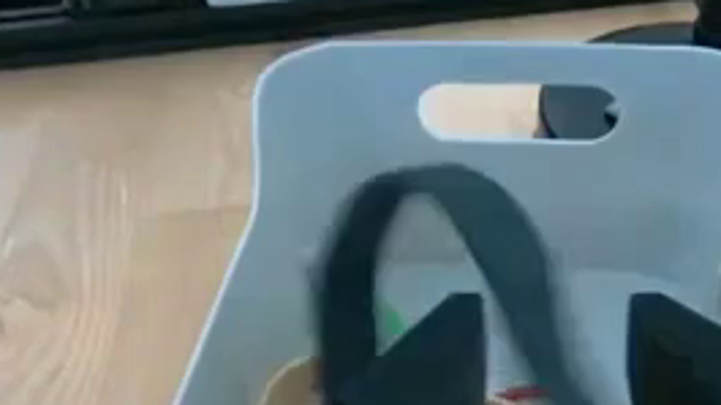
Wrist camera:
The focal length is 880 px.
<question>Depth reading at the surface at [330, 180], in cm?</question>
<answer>25.5 centimeters.</answer>
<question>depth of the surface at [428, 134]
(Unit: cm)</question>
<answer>25.4 centimeters.</answer>
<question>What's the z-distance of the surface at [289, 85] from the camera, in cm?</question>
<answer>23.8 centimeters.</answer>
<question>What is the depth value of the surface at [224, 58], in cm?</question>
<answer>41.0 centimeters.</answer>
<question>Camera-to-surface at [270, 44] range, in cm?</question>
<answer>41.4 centimeters.</answer>
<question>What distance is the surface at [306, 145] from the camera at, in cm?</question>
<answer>24.6 centimeters.</answer>
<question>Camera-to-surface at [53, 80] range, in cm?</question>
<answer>40.9 centimeters.</answer>
